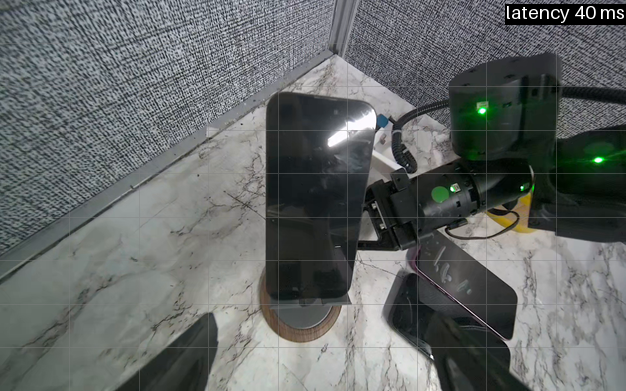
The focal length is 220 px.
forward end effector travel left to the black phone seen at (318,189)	6.8 centimetres
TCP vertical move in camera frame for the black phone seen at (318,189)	up
